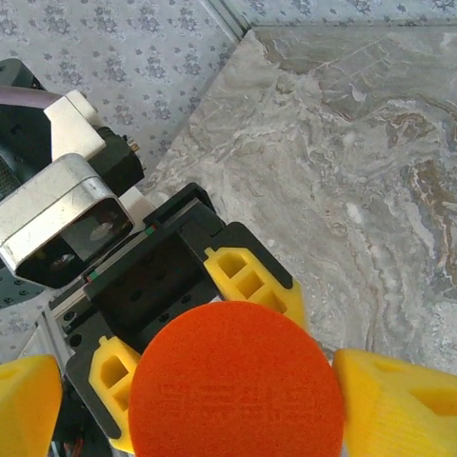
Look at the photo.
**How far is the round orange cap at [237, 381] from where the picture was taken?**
About 8.5 cm

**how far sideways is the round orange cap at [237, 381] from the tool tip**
1.0 cm right

